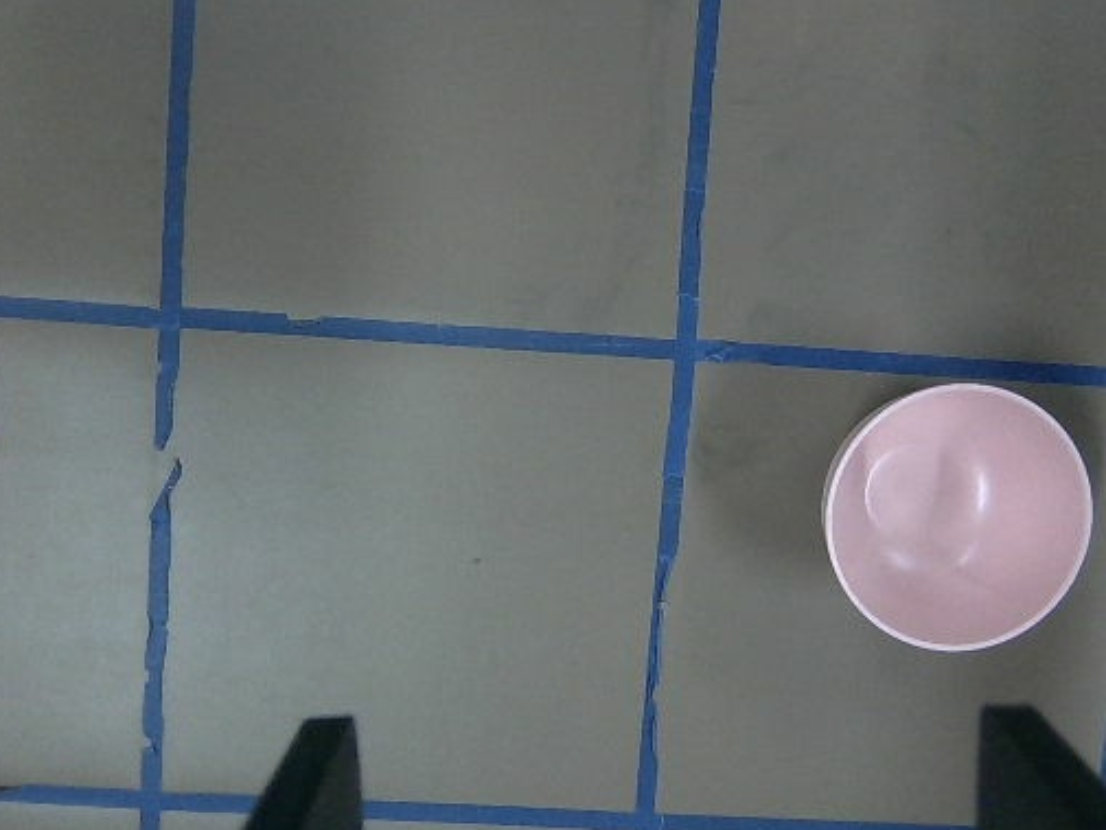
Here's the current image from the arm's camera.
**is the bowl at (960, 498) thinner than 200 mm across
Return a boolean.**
true

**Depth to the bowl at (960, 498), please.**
0.496 m

